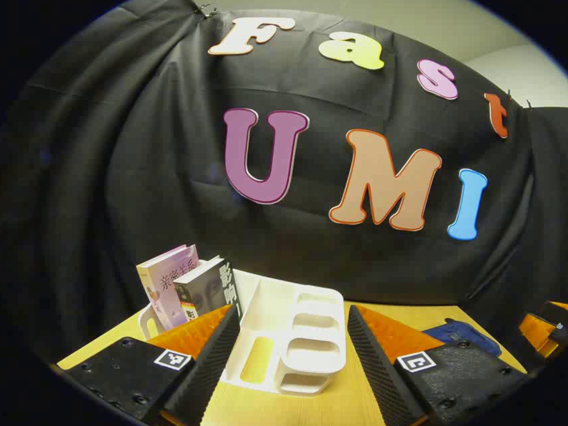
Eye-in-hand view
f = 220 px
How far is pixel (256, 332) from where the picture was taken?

18.1 in

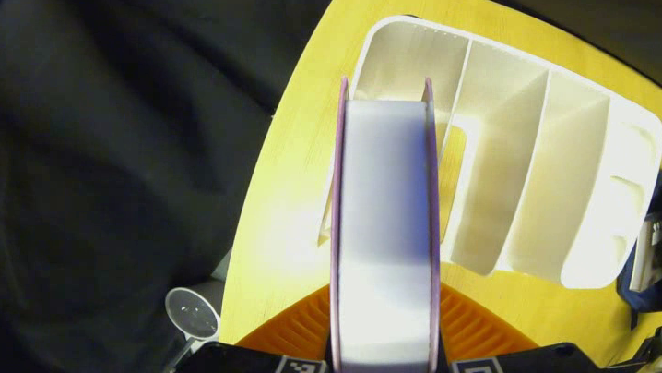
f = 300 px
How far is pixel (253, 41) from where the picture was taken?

19.2 in

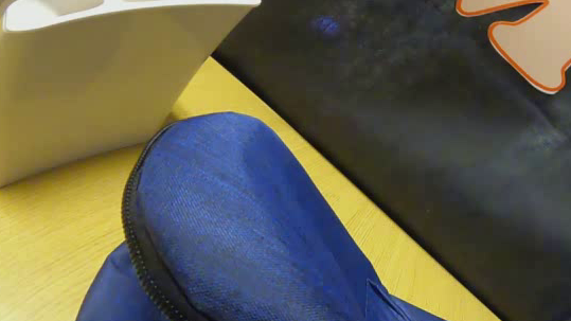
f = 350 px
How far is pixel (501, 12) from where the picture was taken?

15.7 in

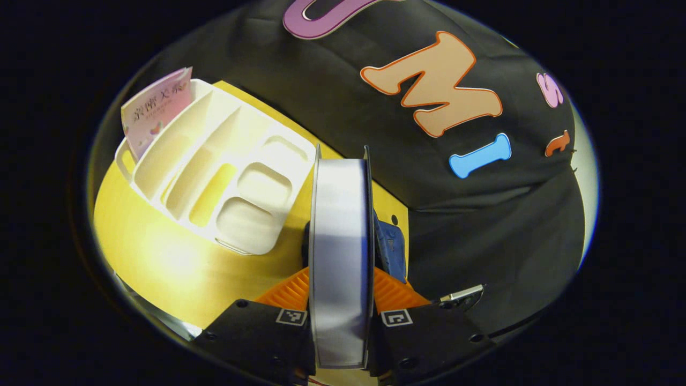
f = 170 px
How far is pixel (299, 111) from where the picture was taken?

19.3 in

